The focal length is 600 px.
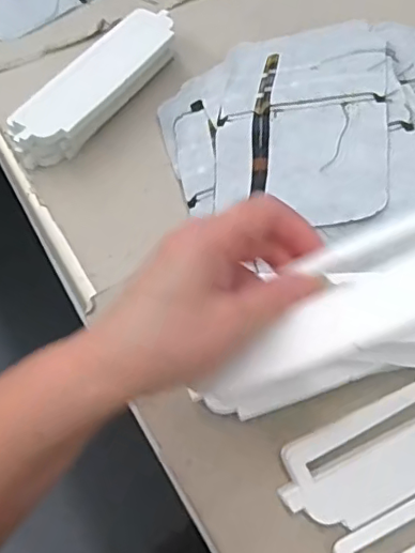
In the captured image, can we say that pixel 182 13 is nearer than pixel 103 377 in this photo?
No

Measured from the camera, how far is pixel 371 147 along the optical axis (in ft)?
1.389

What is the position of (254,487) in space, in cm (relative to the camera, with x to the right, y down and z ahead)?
(2.8, 12.4, 36.5)

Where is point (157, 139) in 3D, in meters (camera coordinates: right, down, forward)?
(-0.042, -0.116, 0.504)

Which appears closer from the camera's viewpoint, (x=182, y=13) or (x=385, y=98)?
(x=385, y=98)

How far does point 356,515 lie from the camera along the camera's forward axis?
0.347 metres

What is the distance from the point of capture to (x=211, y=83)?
513mm

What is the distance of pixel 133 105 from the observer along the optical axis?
0.528 m

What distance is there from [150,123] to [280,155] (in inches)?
5.22

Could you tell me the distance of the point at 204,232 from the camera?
0.894 ft

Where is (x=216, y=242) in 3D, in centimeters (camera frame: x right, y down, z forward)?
(0.4, -1.6, 27.5)

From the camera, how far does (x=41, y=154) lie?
48.6 cm

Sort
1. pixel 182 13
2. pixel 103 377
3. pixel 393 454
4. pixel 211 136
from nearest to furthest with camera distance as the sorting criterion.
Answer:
pixel 103 377
pixel 393 454
pixel 211 136
pixel 182 13

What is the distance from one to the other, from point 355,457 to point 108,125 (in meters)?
0.332

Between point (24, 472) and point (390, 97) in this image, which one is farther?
point (390, 97)

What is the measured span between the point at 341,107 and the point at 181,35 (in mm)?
199

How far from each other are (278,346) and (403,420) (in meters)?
0.119

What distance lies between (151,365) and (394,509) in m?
0.174

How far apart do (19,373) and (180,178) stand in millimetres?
235

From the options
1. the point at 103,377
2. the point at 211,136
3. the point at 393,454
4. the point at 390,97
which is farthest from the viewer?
the point at 211,136

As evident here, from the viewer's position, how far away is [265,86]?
48.2 cm

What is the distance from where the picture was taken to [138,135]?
1.676 feet

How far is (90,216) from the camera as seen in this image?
0.466 meters
